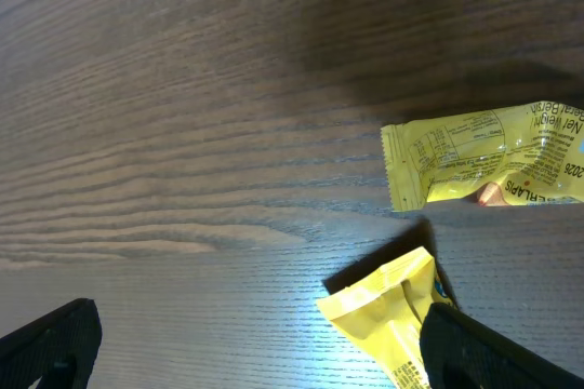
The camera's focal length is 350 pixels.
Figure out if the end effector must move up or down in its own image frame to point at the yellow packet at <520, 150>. Up.
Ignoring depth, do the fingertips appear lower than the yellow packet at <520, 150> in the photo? Yes.
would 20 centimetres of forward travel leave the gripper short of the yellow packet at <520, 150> No.
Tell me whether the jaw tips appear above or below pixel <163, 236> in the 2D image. Below.
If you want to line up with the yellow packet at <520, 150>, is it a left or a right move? Right.
